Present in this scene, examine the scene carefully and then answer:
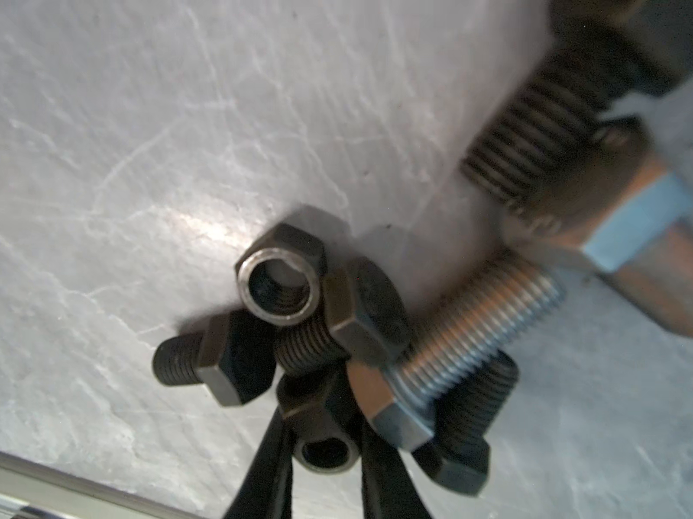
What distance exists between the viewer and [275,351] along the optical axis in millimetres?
77

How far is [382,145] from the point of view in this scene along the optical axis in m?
0.065

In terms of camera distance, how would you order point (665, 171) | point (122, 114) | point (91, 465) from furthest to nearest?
point (91, 465), point (122, 114), point (665, 171)

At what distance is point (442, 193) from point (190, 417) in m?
0.113

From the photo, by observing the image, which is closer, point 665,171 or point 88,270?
point 665,171

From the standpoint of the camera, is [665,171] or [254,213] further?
[254,213]

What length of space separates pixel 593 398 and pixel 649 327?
0.025 metres

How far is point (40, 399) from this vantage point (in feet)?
0.358

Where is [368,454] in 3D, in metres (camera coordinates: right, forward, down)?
(0.005, 0.071, 0.044)

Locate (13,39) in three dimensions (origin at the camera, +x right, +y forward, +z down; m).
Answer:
(-0.074, 0.059, -0.046)

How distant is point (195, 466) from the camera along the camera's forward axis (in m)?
0.120

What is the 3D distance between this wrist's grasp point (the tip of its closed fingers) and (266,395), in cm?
2.1

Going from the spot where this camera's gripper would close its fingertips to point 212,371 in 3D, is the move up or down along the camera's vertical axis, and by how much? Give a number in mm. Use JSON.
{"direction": "up", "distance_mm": 24}

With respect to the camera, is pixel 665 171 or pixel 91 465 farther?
pixel 91 465

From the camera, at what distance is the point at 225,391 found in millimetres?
69

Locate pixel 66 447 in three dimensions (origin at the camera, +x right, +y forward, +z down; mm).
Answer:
(-123, 121, 77)

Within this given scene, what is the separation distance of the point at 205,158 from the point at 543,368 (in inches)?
4.18

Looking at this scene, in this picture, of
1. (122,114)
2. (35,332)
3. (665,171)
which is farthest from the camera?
(35,332)

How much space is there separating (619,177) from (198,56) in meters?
0.079

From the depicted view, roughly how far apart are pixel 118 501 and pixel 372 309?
0.209 meters

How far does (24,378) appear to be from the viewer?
10.5cm

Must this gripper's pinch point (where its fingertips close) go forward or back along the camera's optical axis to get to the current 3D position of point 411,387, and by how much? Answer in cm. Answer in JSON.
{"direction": "back", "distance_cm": 2.6}

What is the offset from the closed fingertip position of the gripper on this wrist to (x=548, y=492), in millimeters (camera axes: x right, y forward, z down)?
(79, 16, 30)

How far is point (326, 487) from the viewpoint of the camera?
11.8cm

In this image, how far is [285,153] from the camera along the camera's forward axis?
67 mm

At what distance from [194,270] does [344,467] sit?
6.7 cm

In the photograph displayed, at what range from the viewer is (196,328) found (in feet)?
0.295
